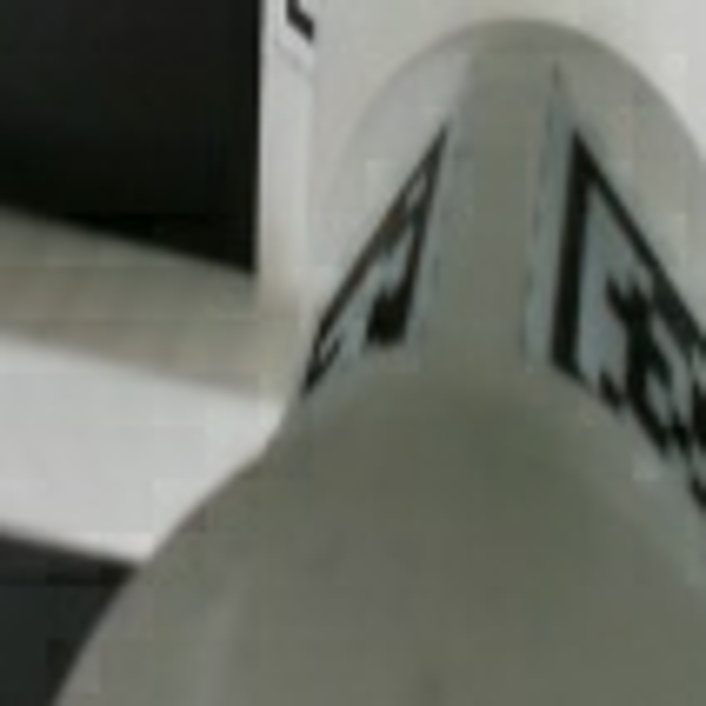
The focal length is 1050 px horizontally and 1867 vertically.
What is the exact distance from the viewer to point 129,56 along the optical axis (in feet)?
0.626

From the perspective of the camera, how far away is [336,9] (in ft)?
0.409

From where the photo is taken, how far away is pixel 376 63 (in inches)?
4.93

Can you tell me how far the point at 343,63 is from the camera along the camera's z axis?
12.6cm

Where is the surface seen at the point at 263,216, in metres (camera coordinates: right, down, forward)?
(-0.015, -0.013, 0.176)

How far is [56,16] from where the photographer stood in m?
0.191

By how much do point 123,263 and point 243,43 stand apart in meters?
0.031

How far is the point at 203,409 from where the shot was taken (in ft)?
0.547

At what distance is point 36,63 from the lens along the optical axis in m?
0.193

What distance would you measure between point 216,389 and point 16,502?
39 millimetres

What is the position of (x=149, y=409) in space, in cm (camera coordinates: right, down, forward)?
(-3.3, 0.5, 16.8)

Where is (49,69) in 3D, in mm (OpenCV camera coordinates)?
(-56, -30, 193)

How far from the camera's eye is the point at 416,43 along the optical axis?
0.124 metres

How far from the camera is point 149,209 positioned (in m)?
0.198

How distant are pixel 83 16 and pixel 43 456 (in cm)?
4.7
